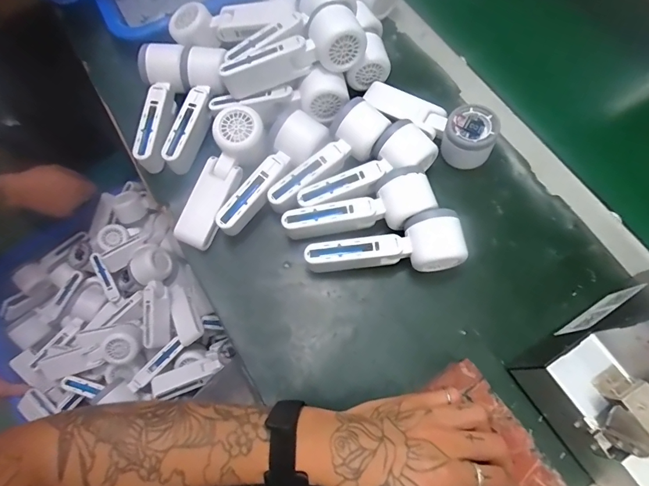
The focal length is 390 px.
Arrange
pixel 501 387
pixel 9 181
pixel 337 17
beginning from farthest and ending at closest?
pixel 9 181 → pixel 337 17 → pixel 501 387

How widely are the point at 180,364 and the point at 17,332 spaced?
0.324 m

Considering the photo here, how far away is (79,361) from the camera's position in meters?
0.639

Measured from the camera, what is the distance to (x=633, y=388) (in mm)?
303

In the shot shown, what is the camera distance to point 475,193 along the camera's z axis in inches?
18.51

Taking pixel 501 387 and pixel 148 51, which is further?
pixel 148 51

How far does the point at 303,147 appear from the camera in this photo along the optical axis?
46.0 centimetres

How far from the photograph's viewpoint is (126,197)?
757mm

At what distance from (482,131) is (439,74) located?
0.130 m

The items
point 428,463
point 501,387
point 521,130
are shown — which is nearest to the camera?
point 428,463

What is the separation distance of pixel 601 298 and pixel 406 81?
345 mm

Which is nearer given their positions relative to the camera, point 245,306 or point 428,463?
point 428,463

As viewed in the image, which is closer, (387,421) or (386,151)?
(387,421)

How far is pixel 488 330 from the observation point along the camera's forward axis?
415 millimetres

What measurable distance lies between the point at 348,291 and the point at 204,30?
36.7 centimetres

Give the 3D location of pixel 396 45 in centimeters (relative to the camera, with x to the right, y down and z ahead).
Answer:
(9.9, -27.1, 54.2)

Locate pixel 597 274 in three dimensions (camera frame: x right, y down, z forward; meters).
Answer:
(0.295, 0.034, 0.427)

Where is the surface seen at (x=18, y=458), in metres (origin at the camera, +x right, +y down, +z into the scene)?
(-0.227, 0.160, 0.293)

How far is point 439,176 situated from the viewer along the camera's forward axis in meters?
0.477

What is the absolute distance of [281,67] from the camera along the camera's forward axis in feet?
1.506

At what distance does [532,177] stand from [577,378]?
239 mm

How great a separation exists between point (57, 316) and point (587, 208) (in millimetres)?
869

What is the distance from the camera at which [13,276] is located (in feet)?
2.578
